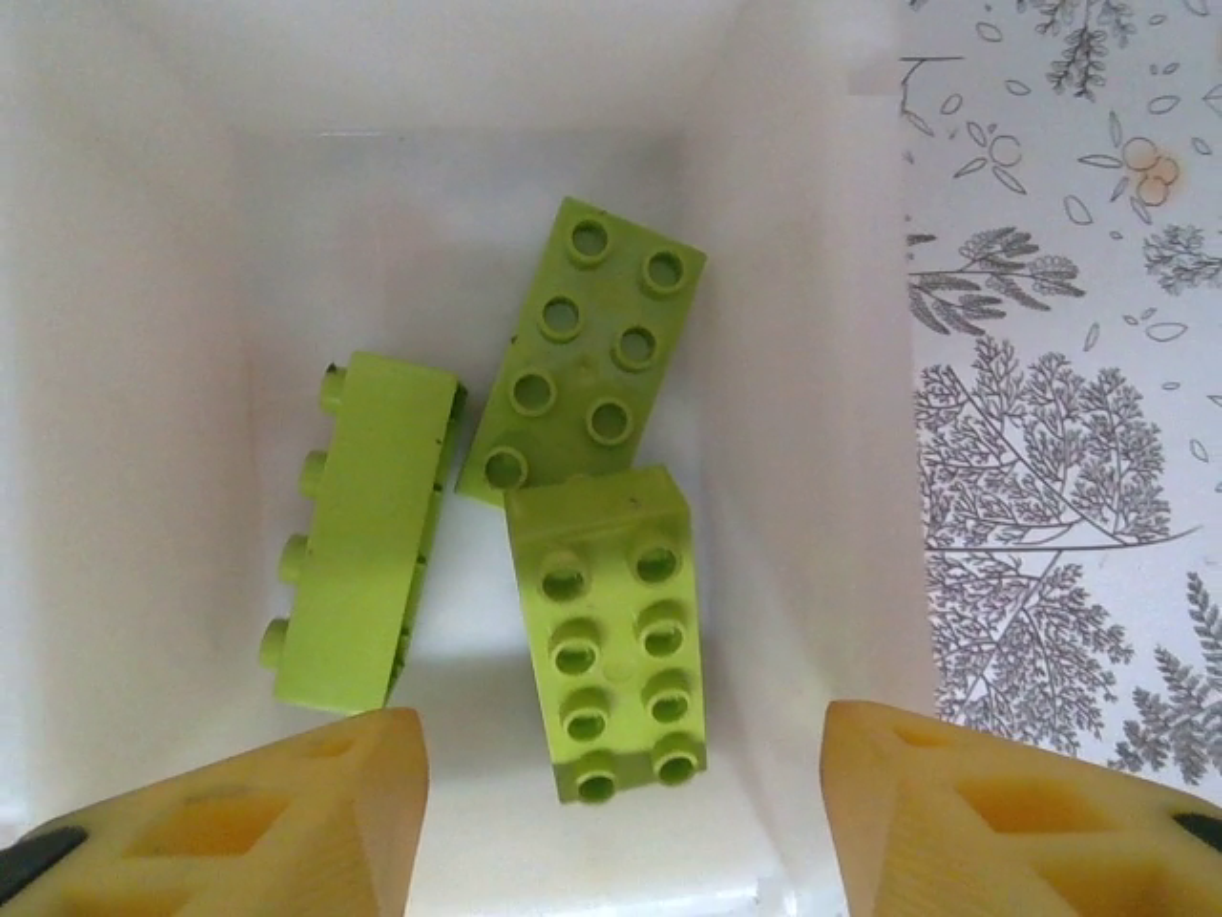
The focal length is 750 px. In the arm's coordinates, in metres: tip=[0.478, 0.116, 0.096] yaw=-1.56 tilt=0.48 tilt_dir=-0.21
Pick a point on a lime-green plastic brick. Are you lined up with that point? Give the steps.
Lime-green plastic brick: pixel (337, 654)
Where the gripper would land: (596, 662)
Offset right in the image ≈ -0.046 m
Offset up in the image ≈ 0.003 m
Image right, in the arm's axes = (cos(yaw), sin(yaw)) = (cos(-1.56), sin(-1.56)) = (0.011, -1.000)
Image up, in the arm's axes = (-sin(yaw), cos(yaw)) = (1.000, 0.011)
Move = offset right × image right + offset up × image up = -0.046 × (0.011, -1.000) + 0.003 × (1.000, 0.011) = (0.002, 0.046) m
Goal = tip + move = (0.478, 0.116) + (0.002, 0.046) = (0.480, 0.162) m
Distance to move = √(0.002² + 0.046²) = 0.046 m
Lined up (within 0.02 m)? 0.046 ≥ 0.02, so no
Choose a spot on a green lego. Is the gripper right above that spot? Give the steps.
Green lego: pixel (604, 564)
Where the gripper would land: (596, 662)
Offset right in the image ≈ 0.001 m
Offset up in the image ≈ 0.019 m
Image right, in the arm's axes = (cos(yaw), sin(yaw)) = (cos(-1.56), sin(-1.56)) = (0.011, -1.000)
Image up, in the arm's axes = (-sin(yaw), cos(yaw)) = (1.000, 0.011)
Move = offset right × image right + offset up × image up = 0.001 × (0.011, -1.000) + 0.019 × (1.000, 0.011) = (0.019, -0.001) m
Goal = tip + move = (0.478, 0.116) + (0.019, -0.001) = (0.497, 0.115) m
Distance to move = √(0.019² + (-0.001)²) = 0.019 m
Lined up (within 0.02 m)? 0.019 < 0.02, so yes
